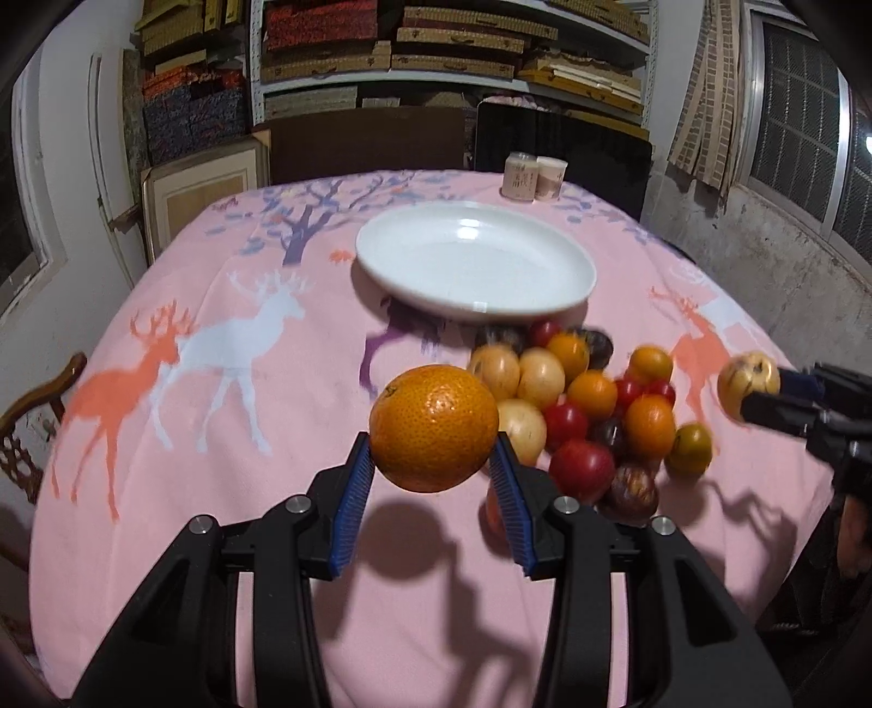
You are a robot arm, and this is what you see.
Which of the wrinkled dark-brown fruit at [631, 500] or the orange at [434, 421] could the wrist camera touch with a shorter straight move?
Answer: the orange
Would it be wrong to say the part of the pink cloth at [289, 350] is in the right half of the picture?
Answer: yes
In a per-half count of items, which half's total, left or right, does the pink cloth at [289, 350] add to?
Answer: left
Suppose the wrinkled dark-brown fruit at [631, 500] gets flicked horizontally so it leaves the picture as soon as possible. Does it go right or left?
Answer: right
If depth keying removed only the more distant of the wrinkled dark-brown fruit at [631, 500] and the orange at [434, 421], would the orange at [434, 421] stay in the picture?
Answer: yes
